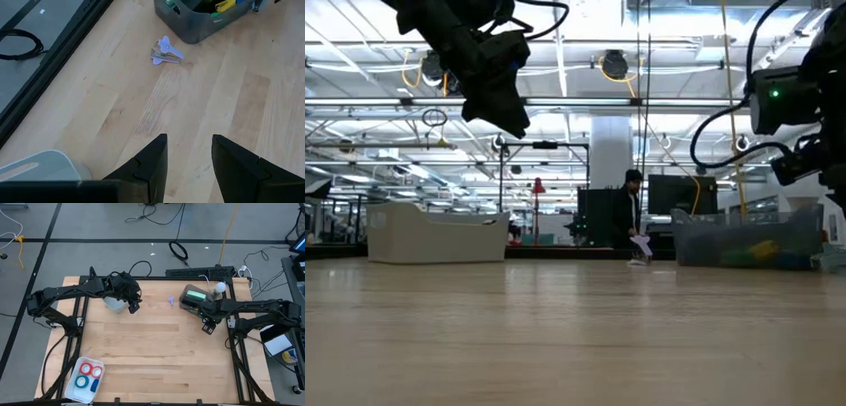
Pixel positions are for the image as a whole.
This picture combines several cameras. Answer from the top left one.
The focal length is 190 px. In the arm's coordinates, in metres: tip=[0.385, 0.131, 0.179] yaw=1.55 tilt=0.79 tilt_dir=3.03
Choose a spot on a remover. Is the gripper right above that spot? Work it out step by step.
Remover: at (166, 52)
Spot straight below the gripper: (167, 172)
Offset right in the image ≈ -0.006 m
Offset up in the image ≈ 0.185 m
Image right, in the arm's axes = (cos(yaw), sin(yaw)) = (cos(1.55), sin(1.55)) = (0.021, 1.000)
Image up, in the arm's axes = (-sin(yaw), cos(yaw)) = (-1.000, 0.021)
Move = offset right × image right + offset up × image up = -0.006 × (0.021, 1.000) + 0.185 × (-1.000, 0.021) = (-0.185, -0.002) m
Goal = tip + move = (0.385, 0.131) + (-0.185, -0.002) = (0.200, 0.129) m
Length of the move = √((-0.185)² + (-0.002)²) = 0.185 m
Lined up (within 0.02 m)? 0.185 ≥ 0.02, so no
